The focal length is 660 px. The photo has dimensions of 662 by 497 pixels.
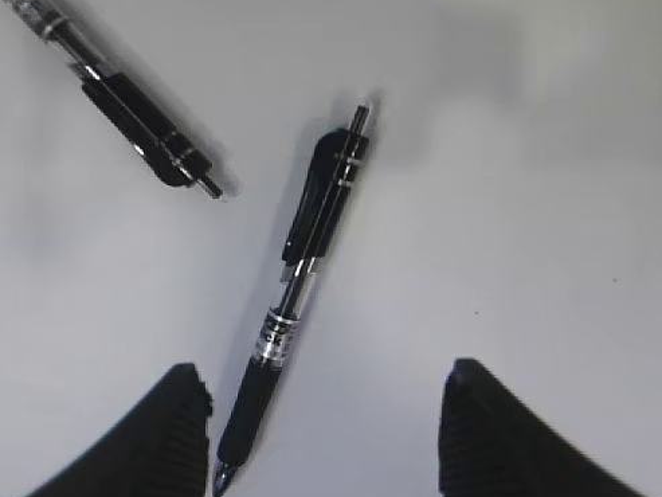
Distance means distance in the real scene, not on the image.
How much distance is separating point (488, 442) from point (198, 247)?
158 millimetres

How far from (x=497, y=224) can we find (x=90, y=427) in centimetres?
16.4

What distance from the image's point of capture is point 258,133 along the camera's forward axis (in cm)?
22.2

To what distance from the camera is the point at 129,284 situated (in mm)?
234

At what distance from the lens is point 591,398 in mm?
229

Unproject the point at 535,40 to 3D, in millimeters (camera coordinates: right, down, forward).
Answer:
(65, -66, 211)

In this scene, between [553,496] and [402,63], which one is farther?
[402,63]

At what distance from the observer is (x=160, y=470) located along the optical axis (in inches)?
3.51

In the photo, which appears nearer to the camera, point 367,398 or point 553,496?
point 553,496

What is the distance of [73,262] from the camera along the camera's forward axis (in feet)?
0.77

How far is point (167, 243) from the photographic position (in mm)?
231

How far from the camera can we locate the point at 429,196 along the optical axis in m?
0.22

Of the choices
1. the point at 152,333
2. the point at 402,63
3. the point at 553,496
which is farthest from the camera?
the point at 152,333

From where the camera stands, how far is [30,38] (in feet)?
0.73

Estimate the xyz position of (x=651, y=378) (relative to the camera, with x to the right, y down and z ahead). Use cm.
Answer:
(10.9, 4.4, 22.7)

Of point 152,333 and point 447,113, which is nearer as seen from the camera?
point 447,113

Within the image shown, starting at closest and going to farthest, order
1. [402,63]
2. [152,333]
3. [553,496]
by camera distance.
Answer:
1. [553,496]
2. [402,63]
3. [152,333]

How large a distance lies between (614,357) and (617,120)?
0.261 ft

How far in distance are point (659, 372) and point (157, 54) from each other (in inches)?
7.89

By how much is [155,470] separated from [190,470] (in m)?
0.02

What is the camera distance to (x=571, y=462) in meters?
0.08

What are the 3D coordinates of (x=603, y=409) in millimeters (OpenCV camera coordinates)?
(94, 55, 230)

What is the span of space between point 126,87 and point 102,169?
0.100 ft
